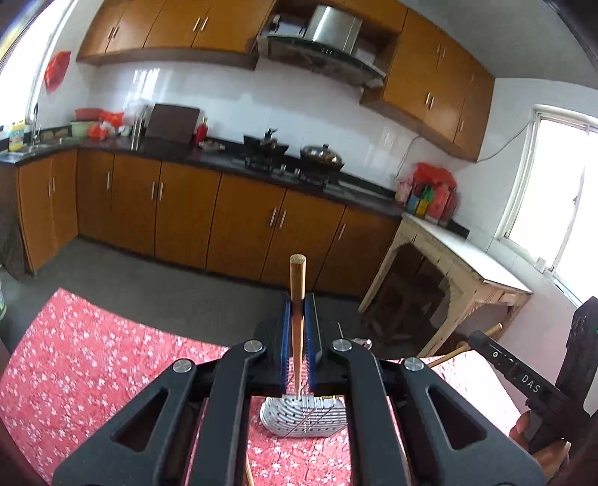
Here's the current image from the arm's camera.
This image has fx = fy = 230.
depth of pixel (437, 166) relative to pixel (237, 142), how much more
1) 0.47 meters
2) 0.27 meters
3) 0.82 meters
2) 0.27 meters
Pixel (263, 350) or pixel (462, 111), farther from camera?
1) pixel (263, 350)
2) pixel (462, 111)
2) pixel (462, 111)
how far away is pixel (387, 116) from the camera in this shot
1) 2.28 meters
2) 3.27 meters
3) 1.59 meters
3) 1.59 meters
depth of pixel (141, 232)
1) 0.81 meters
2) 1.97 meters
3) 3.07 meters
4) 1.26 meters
4) 1.26 meters
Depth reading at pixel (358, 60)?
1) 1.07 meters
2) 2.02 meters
1) 1.07 meters
